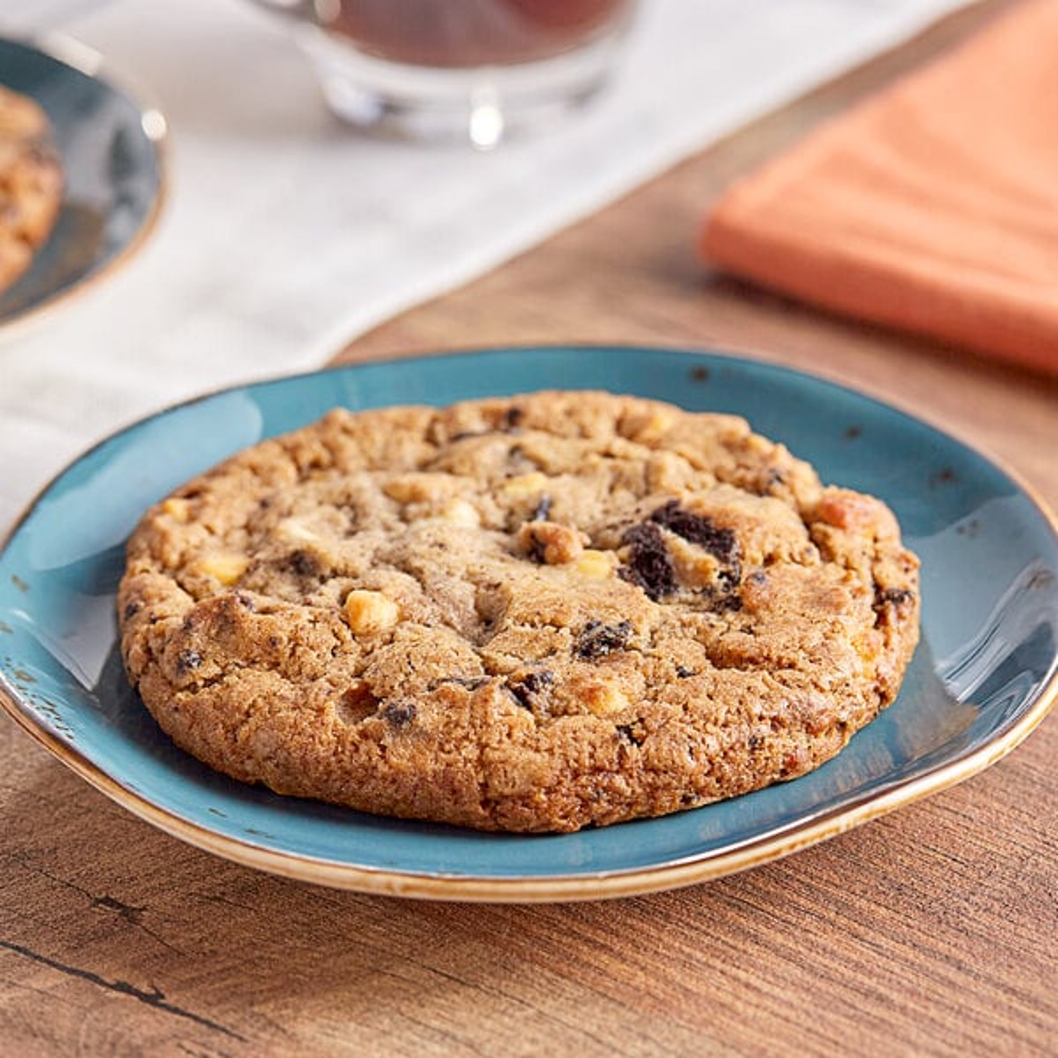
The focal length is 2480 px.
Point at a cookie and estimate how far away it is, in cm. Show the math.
Pixel: (521, 610)
Edges: (119, 610), (916, 610)
Apparent size = 916 − 119 = 797 px
True size ≈ 10.3 cm
Depth = focal length × true size / apparent size = 2480 × 10.3 / 797 = 32.1 cm
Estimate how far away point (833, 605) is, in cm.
32.2
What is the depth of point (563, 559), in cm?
32.7
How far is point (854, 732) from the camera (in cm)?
31.6
